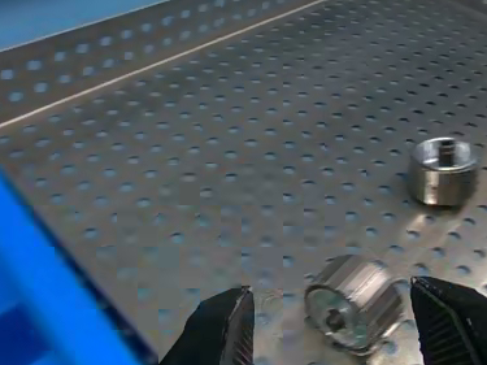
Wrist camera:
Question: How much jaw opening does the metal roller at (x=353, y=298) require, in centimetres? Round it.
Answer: 4 centimetres

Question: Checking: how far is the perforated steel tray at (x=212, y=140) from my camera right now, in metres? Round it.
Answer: 0.31 metres

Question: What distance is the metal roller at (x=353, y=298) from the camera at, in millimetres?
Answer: 197 millimetres

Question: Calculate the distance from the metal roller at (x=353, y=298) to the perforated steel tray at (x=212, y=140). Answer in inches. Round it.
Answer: 6 inches

